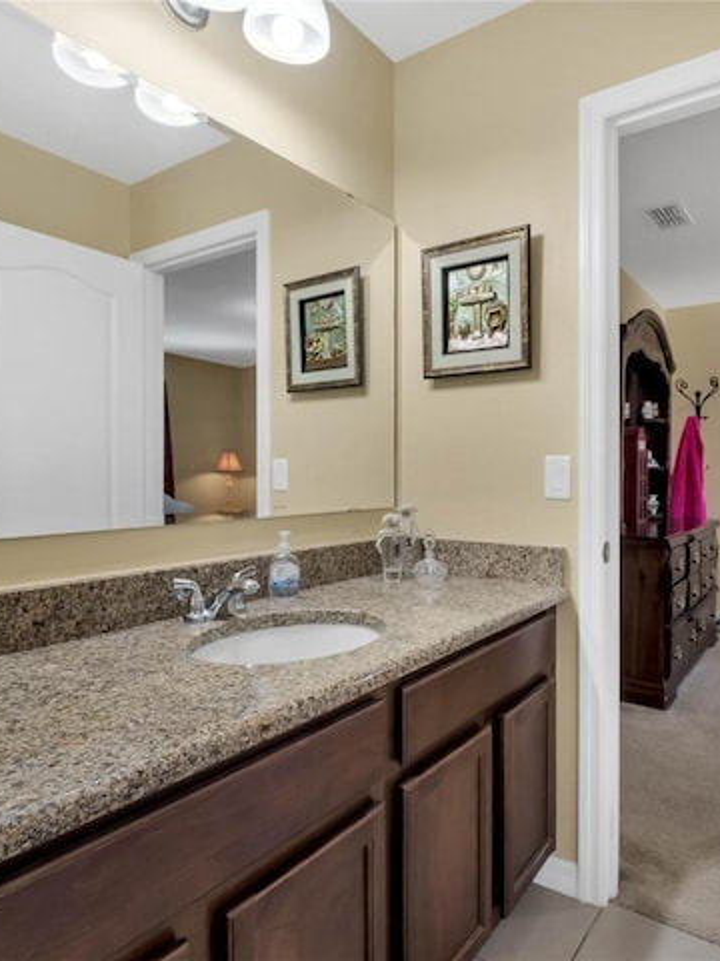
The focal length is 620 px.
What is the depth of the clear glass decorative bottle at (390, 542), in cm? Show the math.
Opposite edges: (390, 511), (390, 581)
Actual size ≈ 21.2 cm
Apparent size = 581 - 511 = 70 px
Distance = focal length * actual size / apparent size = 620 * 21.2 / 70 = 187.8 cm
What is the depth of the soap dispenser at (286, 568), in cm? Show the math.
Opposite edges: (284, 530), (284, 598)
Actual size ≈ 17.3 cm
Apparent size = 598 - 530 = 68 px
Distance = focal length * actual size / apparent size = 620 * 17.3 / 68 = 157.7 cm
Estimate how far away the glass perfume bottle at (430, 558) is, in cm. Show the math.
Opposite edges: (430, 534), (430, 585)
Actual size ≈ 15.0 cm
Apparent size = 585 - 534 = 51 px
Distance = focal length * actual size / apparent size = 620 * 15.0 / 51 = 182.4 cm
